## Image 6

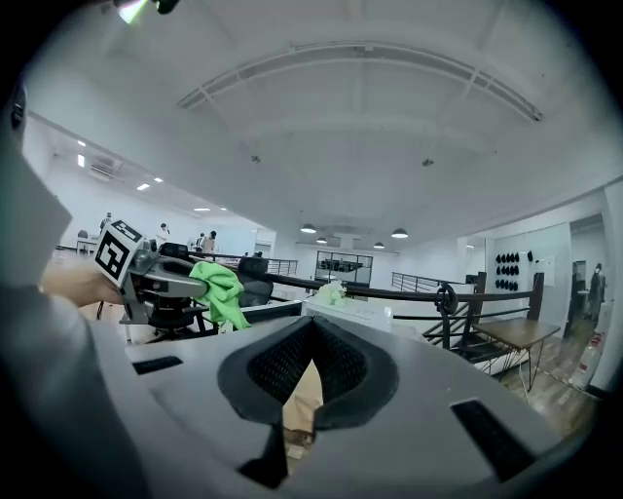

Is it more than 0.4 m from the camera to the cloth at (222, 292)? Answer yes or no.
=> No
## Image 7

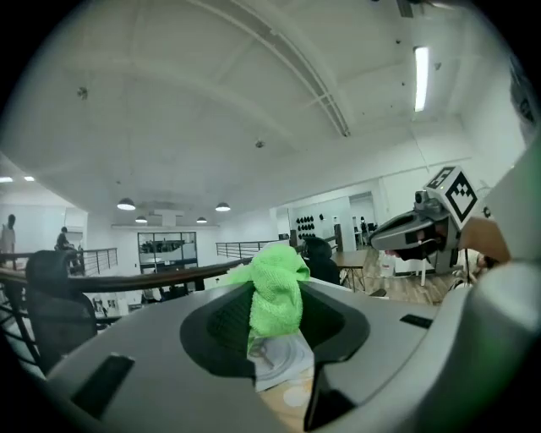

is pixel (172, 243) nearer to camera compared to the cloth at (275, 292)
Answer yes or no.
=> No
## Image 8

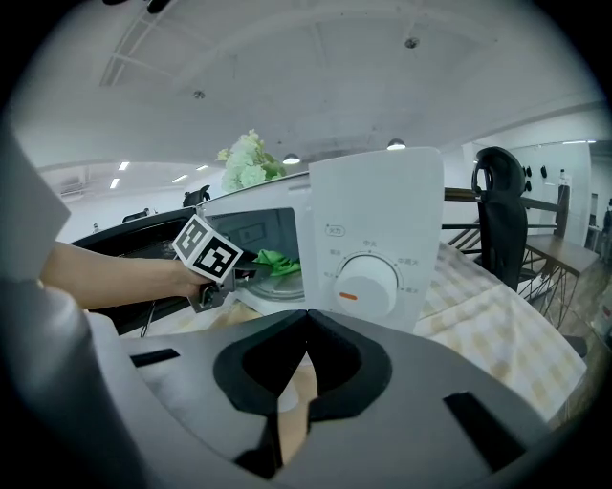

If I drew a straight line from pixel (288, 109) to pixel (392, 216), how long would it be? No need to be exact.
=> 4.0 m
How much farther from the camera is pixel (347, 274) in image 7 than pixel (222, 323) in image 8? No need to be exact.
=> 2.3 m
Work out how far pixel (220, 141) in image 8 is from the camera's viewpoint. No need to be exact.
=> 2.8 m
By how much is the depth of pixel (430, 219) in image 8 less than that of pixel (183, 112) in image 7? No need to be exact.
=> 1.7 m
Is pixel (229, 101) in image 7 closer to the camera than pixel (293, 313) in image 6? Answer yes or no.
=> No
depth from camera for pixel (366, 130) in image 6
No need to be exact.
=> 2.2 m
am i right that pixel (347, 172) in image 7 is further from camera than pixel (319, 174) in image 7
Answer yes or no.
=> No
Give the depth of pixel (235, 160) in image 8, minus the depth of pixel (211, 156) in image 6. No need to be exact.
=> -2.1 m
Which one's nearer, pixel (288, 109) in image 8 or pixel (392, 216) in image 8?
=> Pixel (392, 216) in image 8
